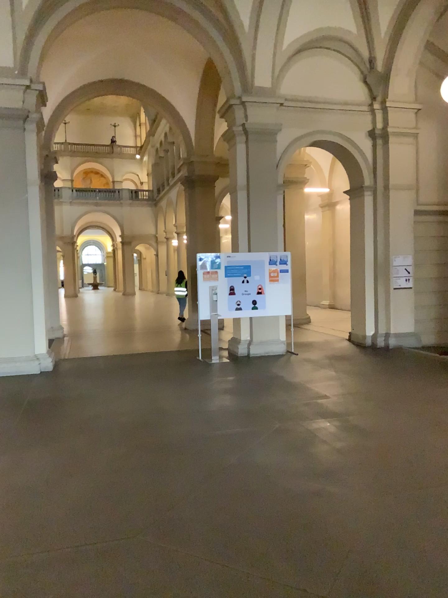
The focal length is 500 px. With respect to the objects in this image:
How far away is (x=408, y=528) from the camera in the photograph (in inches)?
117

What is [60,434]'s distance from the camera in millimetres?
4801

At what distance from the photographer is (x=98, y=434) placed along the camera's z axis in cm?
480

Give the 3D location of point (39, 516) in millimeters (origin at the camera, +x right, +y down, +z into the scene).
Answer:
(-1190, 1451, 3219)

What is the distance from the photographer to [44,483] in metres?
3.71

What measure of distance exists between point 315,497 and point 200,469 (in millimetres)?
968

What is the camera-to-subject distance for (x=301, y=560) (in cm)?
266

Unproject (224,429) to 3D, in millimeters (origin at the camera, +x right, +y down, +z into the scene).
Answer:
(10, 1350, 4879)

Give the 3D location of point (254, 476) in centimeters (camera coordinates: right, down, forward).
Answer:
(24, 140, 377)

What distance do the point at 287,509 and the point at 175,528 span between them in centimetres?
74

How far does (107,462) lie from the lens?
4.10 meters

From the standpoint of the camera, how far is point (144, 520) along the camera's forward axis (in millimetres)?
3119

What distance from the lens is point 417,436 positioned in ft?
14.8

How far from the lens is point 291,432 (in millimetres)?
4746
